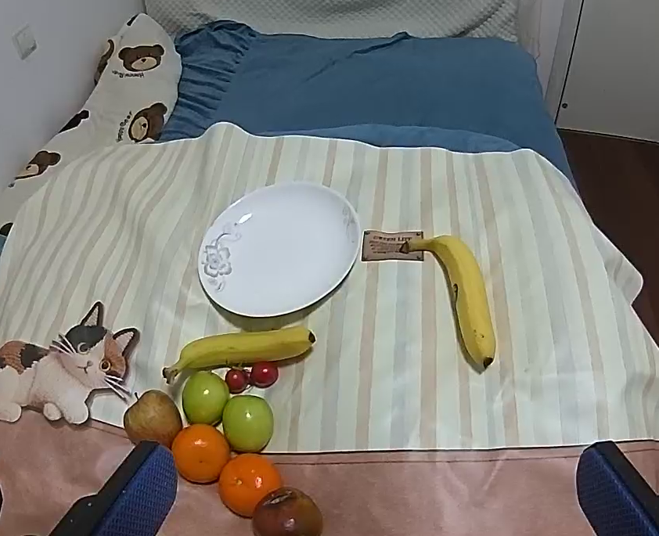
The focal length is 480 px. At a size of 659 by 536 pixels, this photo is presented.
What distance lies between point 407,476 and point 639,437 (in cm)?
25.4

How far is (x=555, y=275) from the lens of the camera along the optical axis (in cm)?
50.8

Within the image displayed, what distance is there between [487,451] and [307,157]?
0.508m

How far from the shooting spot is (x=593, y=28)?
1654 millimetres

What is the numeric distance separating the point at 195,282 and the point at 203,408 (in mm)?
189

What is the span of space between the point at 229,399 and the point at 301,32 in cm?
171.9

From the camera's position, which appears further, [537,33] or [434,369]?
[537,33]

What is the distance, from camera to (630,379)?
1.432ft

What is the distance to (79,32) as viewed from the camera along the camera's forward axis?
1.437 m

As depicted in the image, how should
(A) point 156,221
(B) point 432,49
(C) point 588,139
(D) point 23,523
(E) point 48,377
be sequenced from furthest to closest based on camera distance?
(C) point 588,139
(B) point 432,49
(A) point 156,221
(E) point 48,377
(D) point 23,523

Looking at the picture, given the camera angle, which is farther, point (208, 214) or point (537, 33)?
point (537, 33)

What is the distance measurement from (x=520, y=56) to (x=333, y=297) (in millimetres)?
1503

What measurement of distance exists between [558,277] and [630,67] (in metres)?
1.882

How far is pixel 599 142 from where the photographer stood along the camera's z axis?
1.986 meters

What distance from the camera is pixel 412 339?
0.502 m

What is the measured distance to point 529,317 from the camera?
0.483 meters

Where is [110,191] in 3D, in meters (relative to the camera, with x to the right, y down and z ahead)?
(-0.355, -0.128, 0.722)

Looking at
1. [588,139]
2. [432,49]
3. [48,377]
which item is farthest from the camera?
[588,139]

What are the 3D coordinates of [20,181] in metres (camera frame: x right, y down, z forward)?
(-0.923, -0.274, 1.213)

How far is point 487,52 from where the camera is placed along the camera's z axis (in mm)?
1611

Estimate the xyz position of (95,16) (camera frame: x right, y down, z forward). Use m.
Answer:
(-0.902, -0.963, 1.504)

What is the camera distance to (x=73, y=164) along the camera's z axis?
31.01 inches

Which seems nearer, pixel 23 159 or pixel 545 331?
pixel 545 331
